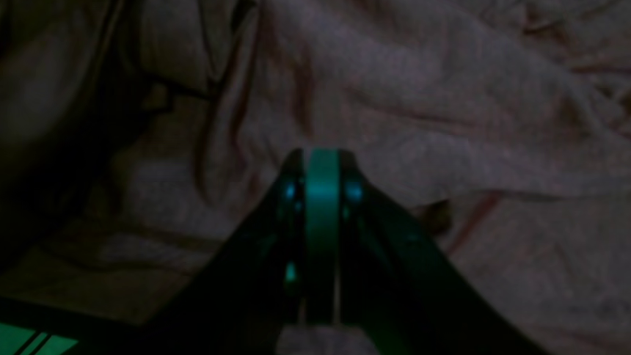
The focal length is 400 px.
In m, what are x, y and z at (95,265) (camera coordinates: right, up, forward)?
(-0.088, -0.036, 0.162)

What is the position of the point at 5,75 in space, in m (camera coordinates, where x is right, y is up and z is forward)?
(-0.106, 0.035, 0.143)

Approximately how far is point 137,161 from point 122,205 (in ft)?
0.06

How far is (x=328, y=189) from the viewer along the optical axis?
91mm

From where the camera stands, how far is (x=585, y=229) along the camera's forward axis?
148 mm

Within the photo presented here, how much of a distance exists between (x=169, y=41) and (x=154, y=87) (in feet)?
0.06

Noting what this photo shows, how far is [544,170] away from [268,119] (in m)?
0.10

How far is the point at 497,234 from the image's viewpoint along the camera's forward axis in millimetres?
148

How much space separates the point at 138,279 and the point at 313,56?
11.0 cm

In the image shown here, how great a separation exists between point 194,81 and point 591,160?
145 mm

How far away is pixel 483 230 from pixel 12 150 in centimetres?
17.5

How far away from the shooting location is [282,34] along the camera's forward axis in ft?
0.47

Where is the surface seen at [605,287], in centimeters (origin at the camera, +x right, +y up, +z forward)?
(11.2, -4.2, 14.8)

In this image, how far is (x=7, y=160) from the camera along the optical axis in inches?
5.90

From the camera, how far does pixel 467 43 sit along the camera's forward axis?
0.14 m

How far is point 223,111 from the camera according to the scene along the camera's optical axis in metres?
0.15

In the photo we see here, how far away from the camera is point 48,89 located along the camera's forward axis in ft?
0.47

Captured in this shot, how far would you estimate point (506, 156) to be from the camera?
144mm
